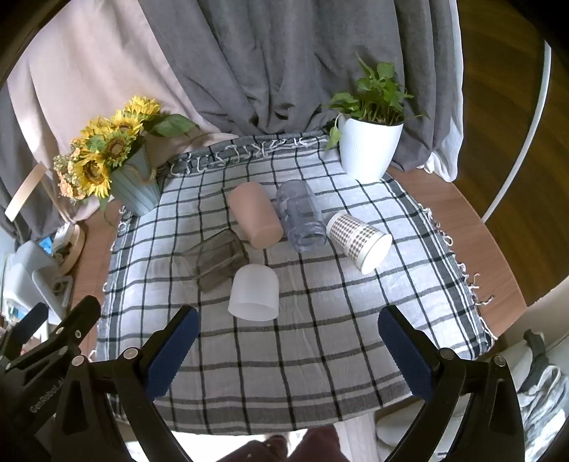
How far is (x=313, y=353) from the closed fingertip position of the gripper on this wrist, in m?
0.18

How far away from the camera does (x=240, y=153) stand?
530 mm

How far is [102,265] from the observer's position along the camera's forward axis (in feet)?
1.27

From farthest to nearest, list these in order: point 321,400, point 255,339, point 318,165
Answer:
point 318,165, point 255,339, point 321,400

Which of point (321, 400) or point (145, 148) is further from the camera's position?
point (145, 148)

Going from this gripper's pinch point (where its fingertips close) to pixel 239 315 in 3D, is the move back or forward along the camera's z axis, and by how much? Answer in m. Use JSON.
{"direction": "forward", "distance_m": 0.163}

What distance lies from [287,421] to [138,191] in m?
0.52

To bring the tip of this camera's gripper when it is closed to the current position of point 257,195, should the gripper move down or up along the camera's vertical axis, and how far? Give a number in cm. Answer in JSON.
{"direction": "up", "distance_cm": 11.9}

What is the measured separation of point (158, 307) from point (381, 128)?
51.0 centimetres

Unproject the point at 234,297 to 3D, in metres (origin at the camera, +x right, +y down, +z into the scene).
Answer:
(-0.070, 0.070, 0.277)

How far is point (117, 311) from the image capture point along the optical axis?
31.4 centimetres

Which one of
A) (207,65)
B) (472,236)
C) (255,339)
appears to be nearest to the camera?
(255,339)

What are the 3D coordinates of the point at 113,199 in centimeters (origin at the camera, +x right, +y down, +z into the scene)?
(-56.5, -14.5, 53.4)

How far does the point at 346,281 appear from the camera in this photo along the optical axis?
0.33 meters

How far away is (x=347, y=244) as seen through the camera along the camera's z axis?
31.9cm

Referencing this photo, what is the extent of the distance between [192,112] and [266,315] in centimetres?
54.0

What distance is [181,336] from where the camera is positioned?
0.09 meters

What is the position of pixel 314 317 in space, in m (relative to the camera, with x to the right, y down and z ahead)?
(0.039, 0.105, 0.302)

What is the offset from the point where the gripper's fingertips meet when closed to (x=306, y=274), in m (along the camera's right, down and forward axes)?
(0.029, 0.010, 0.214)

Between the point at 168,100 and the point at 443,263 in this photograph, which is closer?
the point at 443,263

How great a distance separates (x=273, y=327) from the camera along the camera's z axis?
0.30 meters

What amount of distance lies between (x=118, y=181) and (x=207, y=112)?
301 mm

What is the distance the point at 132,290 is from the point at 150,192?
0.24 m

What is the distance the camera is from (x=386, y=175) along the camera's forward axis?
46.8 centimetres

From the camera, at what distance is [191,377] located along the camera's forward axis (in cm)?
25.5

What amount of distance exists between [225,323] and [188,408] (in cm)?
15.0

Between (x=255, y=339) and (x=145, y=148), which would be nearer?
(x=255, y=339)
